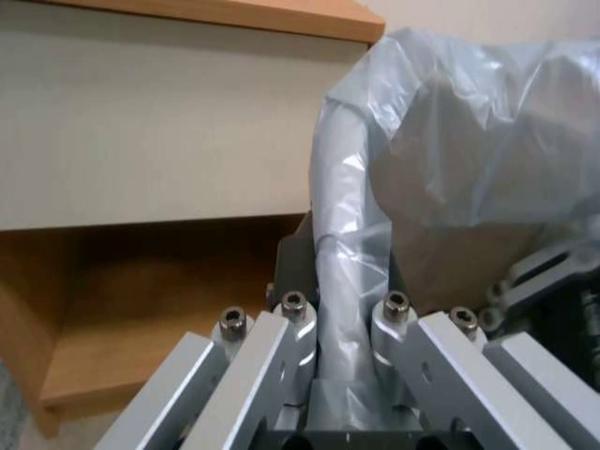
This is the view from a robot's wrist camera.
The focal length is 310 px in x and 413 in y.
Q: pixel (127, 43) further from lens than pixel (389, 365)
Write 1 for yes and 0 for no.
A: 1
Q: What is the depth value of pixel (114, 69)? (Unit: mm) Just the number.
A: 234
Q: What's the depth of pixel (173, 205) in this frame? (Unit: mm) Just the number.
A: 306
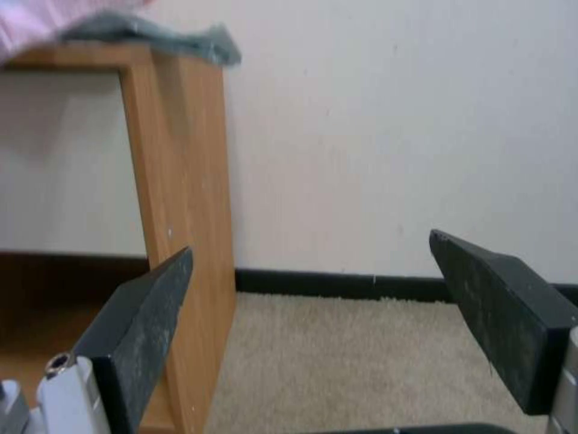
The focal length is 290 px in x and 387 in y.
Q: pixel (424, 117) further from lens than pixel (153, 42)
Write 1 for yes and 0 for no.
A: 1
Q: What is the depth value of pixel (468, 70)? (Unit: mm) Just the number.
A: 589
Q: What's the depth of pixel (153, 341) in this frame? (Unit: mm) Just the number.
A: 91
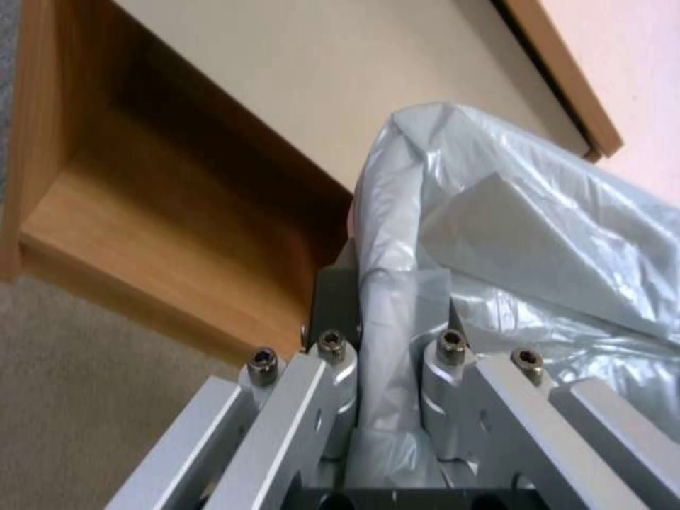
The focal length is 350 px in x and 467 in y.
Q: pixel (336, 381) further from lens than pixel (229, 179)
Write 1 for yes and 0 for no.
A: 0
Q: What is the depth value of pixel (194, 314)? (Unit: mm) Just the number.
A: 396
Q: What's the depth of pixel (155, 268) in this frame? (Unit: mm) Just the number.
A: 390
